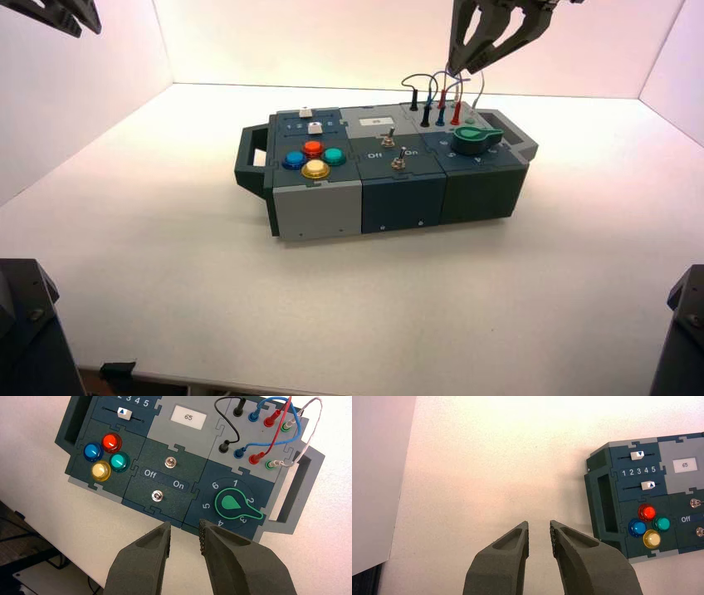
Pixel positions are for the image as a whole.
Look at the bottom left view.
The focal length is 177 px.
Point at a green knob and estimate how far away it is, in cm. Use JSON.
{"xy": [234, 504], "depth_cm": 24.8}
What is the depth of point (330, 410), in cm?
28.9
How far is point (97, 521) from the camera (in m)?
0.34
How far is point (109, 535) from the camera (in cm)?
33.7
